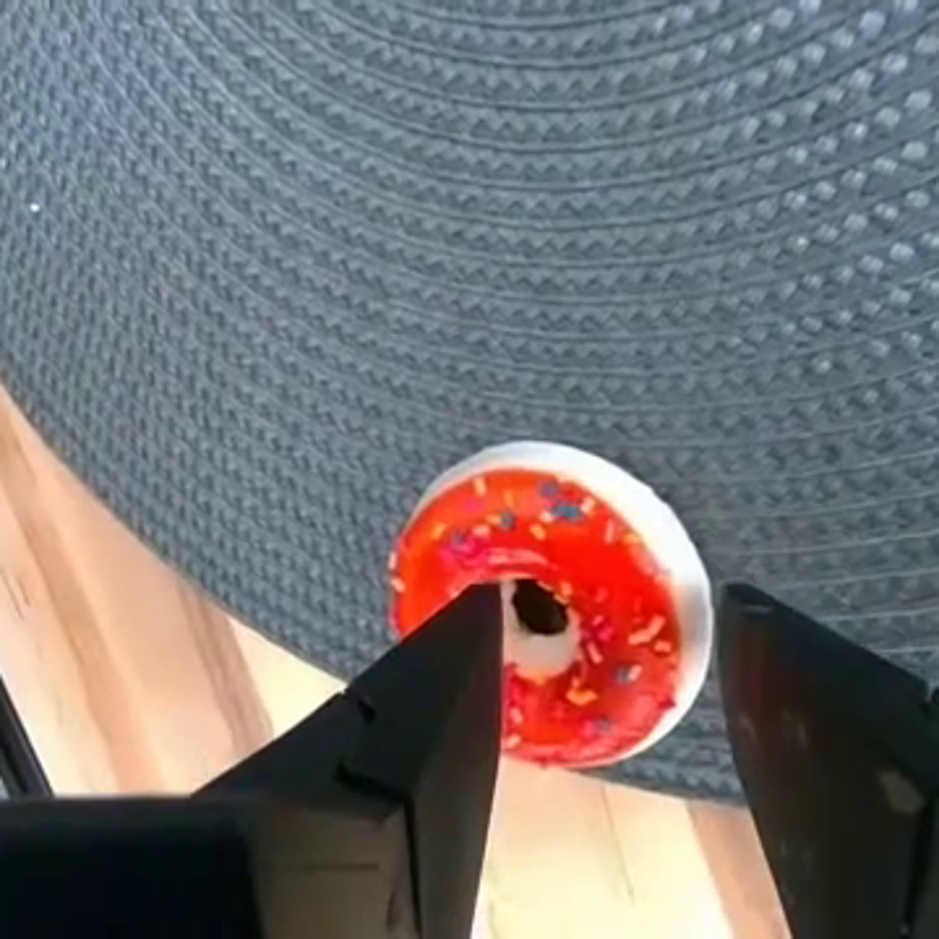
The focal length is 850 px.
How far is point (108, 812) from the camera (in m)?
0.035
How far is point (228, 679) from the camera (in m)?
0.183
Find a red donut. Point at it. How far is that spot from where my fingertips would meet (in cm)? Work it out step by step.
Where the fingertips would meet: at (619, 616), depth ≈ 10.9 cm
Red donut: at (588, 564), depth ≈ 10.7 cm
Forward = object depth - fingertip depth = 10.7 - 10.9 = -0.2 cm
Right of the fingertips ≈ -0.4 cm
Down from the fingertips ≈ -0.7 cm
Distance = sqrt(forward^2 + right^2 + down^2) = sqrt((-0.2)^2 + (-0.4)^2 + (-0.7)^2) = 0.8 cm
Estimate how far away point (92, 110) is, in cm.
15.7
